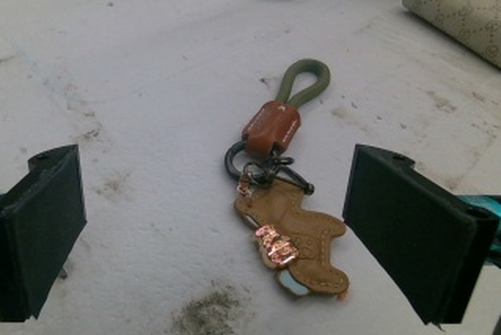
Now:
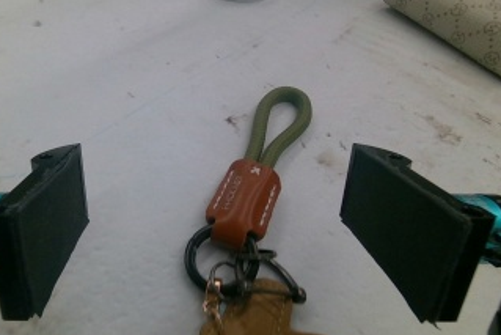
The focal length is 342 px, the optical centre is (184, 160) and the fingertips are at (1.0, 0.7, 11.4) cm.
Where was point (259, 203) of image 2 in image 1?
[283, 127]
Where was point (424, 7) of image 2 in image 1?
[437, 8]
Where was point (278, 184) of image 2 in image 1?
[299, 120]
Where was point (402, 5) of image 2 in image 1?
[418, 8]
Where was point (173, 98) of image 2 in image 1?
[218, 62]
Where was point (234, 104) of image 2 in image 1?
[267, 70]
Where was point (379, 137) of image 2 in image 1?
[385, 102]
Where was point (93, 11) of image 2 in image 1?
out of view
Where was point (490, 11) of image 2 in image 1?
[493, 12]
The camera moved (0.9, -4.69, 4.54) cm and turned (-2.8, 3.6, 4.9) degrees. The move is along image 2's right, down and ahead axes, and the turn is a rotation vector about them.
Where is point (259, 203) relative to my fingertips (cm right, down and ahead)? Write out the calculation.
In image 1: (283, 127)
Lens distortion: small
Without the rotation = (283, 127) rotated by (2.8, -3.6, -4.9) degrees = (257, 103)
Parallax in y = 103 − 203 = -100 px
Pixels from centre = 103 − 160 = -57 px
Depth = (focal length × move down − pixels from centre × move ahead) ÷ parallax = (342 × (-4.69) − (-57) × 4.54) ÷ (-100) = (-1603.98 − (-258.78)) ÷ (-100) = -1345.2 ÷ (-100) = 13.5 cm
Right of the camera = (x − centre x) × depth ÷ focal length = (259 − 184) × 13.5 ÷ 342 = 3.0 cm
Down from the camera = (y − centre y) × depth ÷ focal length = (203 − 160) × 13.5 ÷ 342 = 1.7 cm
Offset = (right, down, depth) − fingertips = (3.0, 1.7, 13.5) − (1.0, 0.7, 11.4) = (2.0, 1.0, 2.1) cm
If I closed now, would that point be between the fingertips? no
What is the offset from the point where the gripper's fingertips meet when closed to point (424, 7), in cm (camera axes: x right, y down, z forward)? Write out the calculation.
In image 1: (437, 8)
Lens distortion: small
Without the rotation = (437, 8) rotated by (2.8, -3.6, -4.9) degrees = (397, -26)
Parallax in y = -26 − 7 = -33 px
Pixels from centre = -26 − 160 = -186 px
Depth = (focal length × move down − pixels from centre × move ahead) ÷ parallax = (342 × (-4.69) − (-186) × 4.54) ÷ (-33) = (-1603.98 − (-844.44)) ÷ (-33) = -759.54 ÷ (-33) = 23.0 cm
Right of the camera ≈ 16.4 cm
Down from the camera ≈ -10.4 cm
Offset = (right, down, depth) − fingertips = (16.4, -10.4, 23.0) − (1.0, 0.7, 11.4) = (15.4, -11.1, 11.6) cm
If I closed now, would that point be between the fingertips? no
